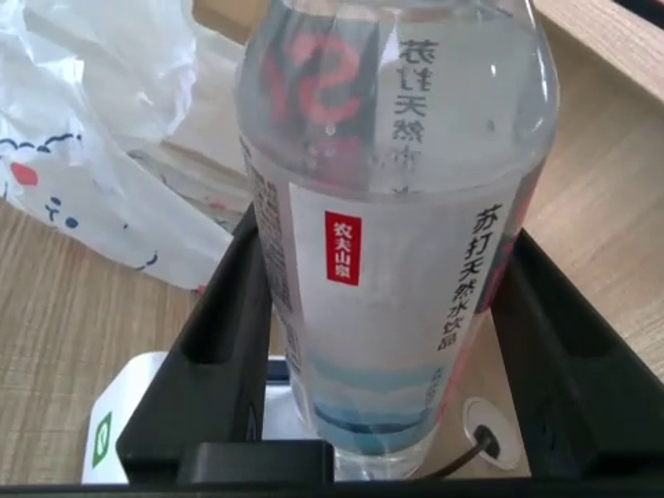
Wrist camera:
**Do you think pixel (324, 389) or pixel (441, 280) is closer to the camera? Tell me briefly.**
Going with pixel (441, 280).

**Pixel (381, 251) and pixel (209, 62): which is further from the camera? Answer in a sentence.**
Pixel (209, 62) sits farther back.

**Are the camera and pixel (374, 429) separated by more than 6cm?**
yes

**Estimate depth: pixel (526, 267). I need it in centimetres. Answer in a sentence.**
Its depth is about 10.0cm.

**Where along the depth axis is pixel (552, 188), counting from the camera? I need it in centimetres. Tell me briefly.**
Roughly 44.8cm.

